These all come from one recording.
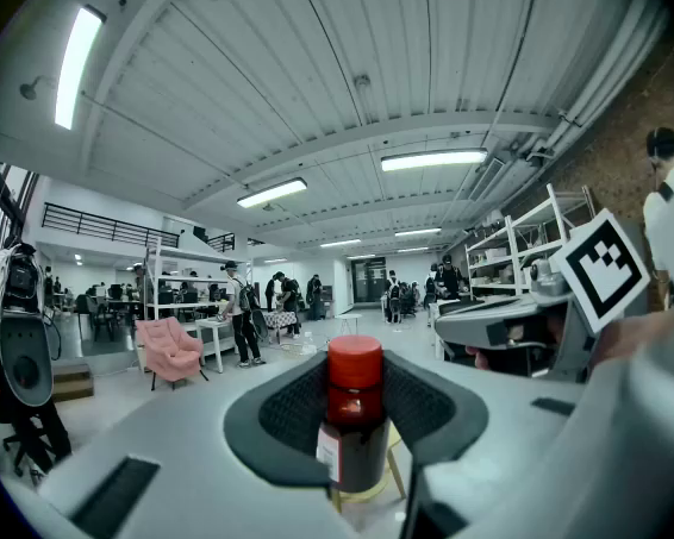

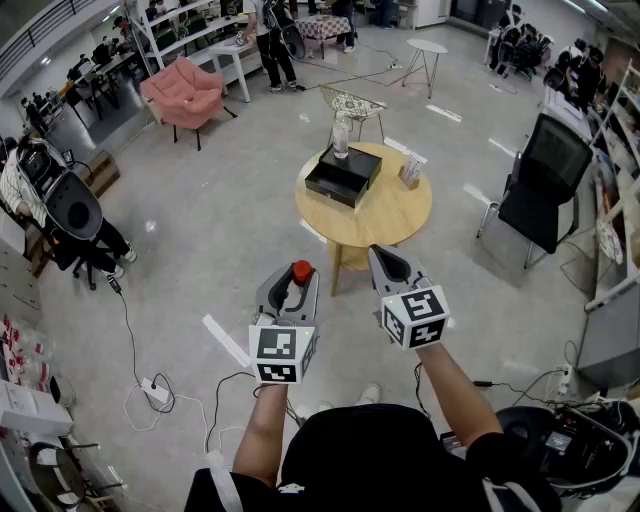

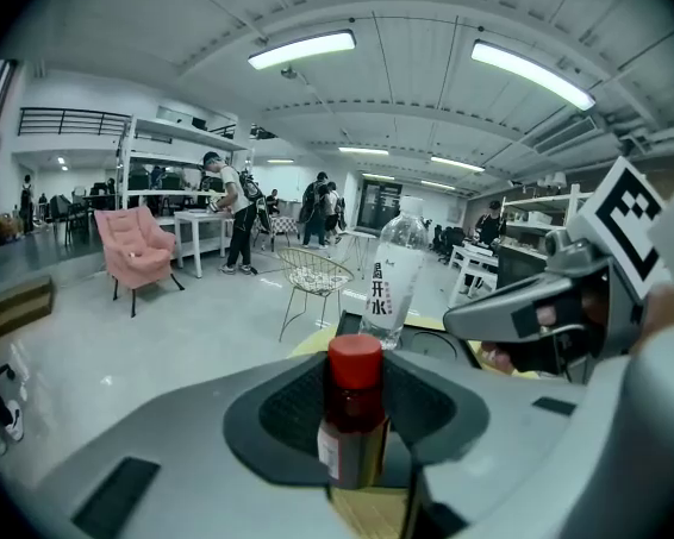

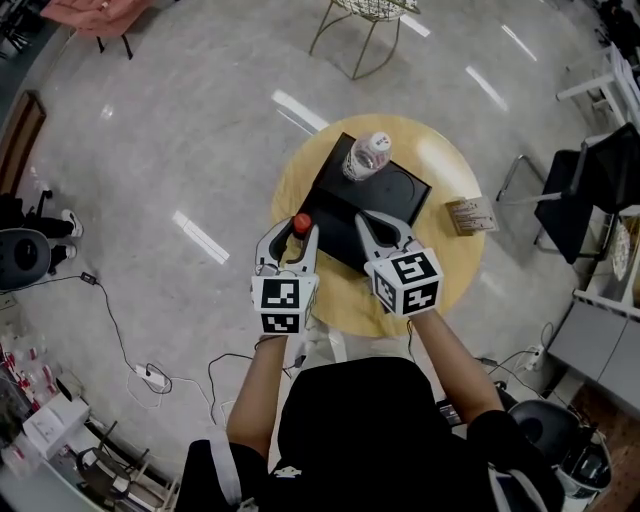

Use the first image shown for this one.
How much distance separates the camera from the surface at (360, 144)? 1.74m
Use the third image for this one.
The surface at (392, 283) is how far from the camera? 0.21m
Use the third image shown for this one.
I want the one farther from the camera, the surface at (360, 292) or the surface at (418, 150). the surface at (418, 150)
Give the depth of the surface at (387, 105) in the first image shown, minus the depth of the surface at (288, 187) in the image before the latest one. -3.92m
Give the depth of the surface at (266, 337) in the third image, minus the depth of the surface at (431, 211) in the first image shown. -2.58m
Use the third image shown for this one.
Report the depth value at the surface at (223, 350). 1.14m
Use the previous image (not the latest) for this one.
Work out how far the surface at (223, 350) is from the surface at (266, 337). 0.34m
